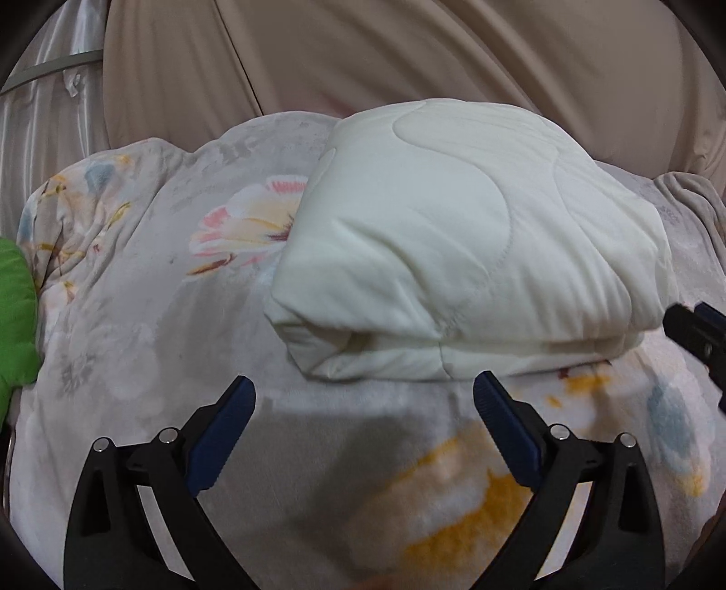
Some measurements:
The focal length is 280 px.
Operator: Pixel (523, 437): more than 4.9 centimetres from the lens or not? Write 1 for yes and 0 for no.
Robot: 1
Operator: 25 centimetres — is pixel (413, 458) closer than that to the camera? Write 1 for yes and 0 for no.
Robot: 1
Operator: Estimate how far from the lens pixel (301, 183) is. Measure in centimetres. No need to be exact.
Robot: 35 centimetres
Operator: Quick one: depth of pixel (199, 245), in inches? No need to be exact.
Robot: 11 inches
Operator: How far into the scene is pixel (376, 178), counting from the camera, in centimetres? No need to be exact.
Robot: 12 centimetres
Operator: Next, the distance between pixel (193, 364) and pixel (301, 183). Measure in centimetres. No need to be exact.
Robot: 28 centimetres
